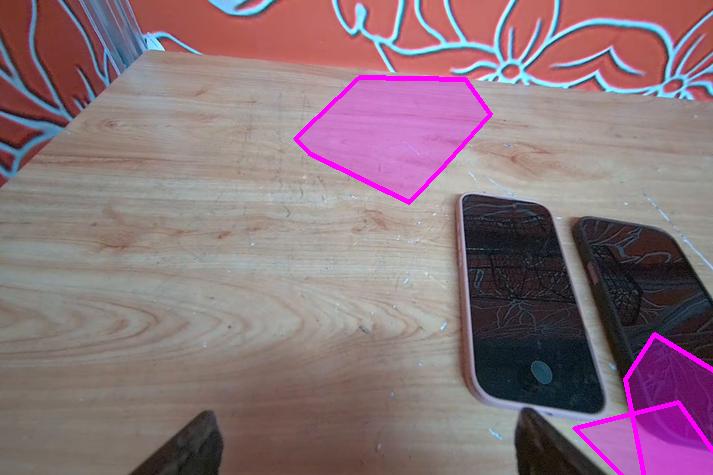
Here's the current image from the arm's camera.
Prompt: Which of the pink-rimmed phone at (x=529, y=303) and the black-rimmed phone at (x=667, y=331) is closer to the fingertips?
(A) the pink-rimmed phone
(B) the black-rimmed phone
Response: A

